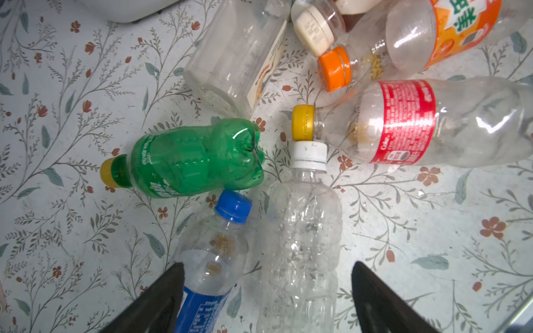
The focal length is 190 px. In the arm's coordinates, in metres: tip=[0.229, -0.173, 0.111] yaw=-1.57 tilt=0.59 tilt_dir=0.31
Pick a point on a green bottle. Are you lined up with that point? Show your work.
Green bottle: at (189, 160)
Where the gripper would land: (284, 228)
Offset right in the picture ≈ -0.070 m
Offset up in the picture ≈ 0.061 m
Picture right, in the arm's axes = (cos(yaw), sin(yaw)) = (cos(-1.57), sin(-1.57)) = (0.001, -1.000)
Picture up, in the arm's axes = (-sin(yaw), cos(yaw)) = (1.000, 0.001)
Move = offset right * picture right + offset up * picture up = -0.070 * (0.001, -1.000) + 0.061 * (1.000, 0.001) = (0.061, 0.070) m
Target = tip + move = (0.229, -0.173) + (0.061, 0.070) = (0.290, -0.103) m
Length of the move = sqrt(0.061^2 + 0.070^2) = 0.093 m
Lined up (within 0.02 m)? 0.093 >= 0.02, so no
